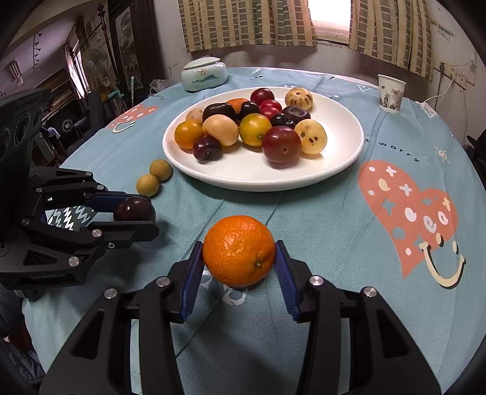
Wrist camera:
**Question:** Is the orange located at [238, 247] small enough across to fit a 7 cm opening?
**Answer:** yes

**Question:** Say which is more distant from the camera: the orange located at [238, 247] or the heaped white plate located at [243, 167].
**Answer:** heaped white plate

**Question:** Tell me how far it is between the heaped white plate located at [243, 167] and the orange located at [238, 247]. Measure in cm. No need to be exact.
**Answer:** 11

